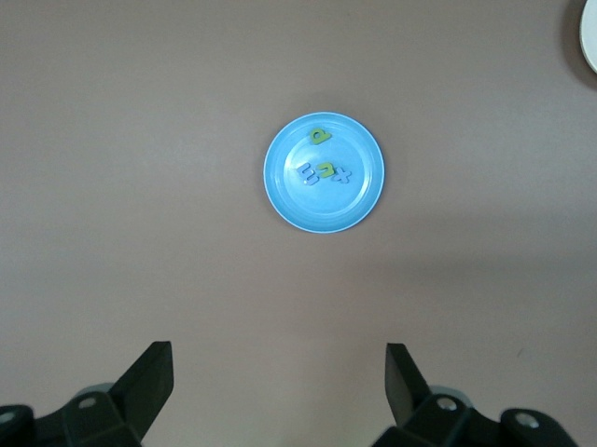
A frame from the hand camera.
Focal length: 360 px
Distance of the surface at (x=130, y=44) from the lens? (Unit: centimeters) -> 61.6 cm
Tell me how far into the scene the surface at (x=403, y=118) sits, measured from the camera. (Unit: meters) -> 0.601 m
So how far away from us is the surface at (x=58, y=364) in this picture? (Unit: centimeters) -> 70.8 cm
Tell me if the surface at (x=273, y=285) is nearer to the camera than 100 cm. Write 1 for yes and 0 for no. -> 1
